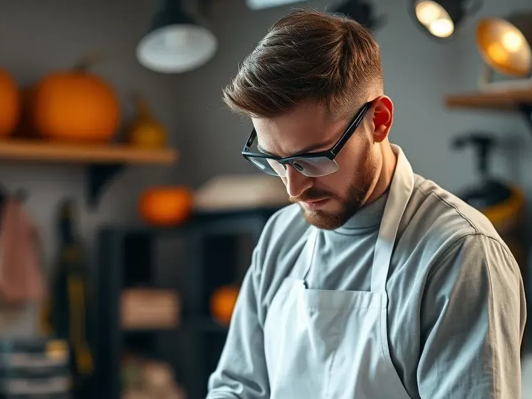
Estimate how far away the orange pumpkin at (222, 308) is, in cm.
498.8
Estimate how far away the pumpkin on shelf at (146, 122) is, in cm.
524.2
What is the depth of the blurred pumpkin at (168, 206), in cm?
524.2
